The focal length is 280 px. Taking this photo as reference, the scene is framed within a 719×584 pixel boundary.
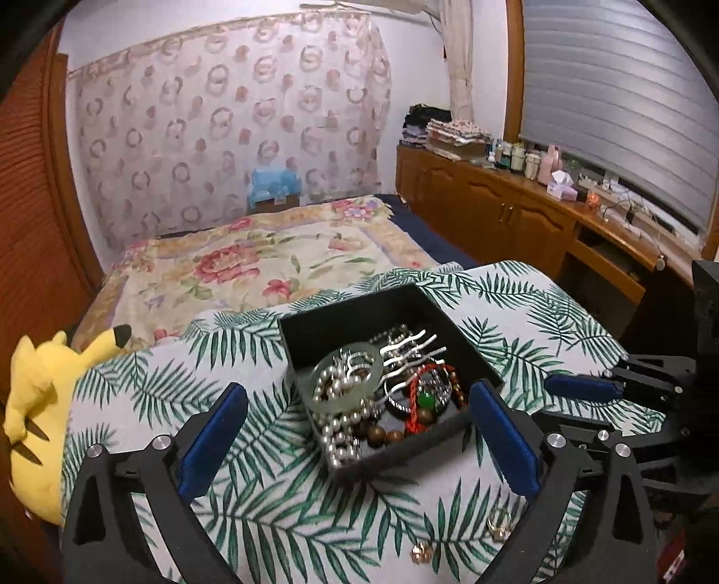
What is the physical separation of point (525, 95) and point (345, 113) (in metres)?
1.281

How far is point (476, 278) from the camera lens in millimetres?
363

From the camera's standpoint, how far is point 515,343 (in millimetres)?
270

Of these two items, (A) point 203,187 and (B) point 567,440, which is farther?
(A) point 203,187

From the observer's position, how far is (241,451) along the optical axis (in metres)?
0.181

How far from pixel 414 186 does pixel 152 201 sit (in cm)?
194.0

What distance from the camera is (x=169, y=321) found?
0.687 m

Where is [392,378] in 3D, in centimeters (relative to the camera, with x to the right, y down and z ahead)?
(2.7, 6.0, 22.3)

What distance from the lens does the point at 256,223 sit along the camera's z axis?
1.185 m

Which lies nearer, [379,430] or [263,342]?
[379,430]

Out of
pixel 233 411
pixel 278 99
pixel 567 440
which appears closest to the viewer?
pixel 567 440

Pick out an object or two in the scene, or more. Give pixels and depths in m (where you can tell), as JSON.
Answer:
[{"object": "box", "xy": [391, 373], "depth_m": 0.223}, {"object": "floral bed", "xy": [270, 261], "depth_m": 0.952}, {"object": "green stone", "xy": [425, 400], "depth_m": 0.195}, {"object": "yellow plush", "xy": [41, 404]}, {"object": "pale green bangle", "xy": [344, 378]}]

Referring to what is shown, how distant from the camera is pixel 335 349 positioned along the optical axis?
9.88 inches

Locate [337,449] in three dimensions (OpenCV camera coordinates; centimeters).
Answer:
(-1.5, 10.2, 17.7)

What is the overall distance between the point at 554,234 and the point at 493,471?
1.225 metres

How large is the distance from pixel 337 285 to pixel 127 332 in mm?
613

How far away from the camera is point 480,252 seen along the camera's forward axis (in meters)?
1.511

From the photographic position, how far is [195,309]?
73.5 centimetres
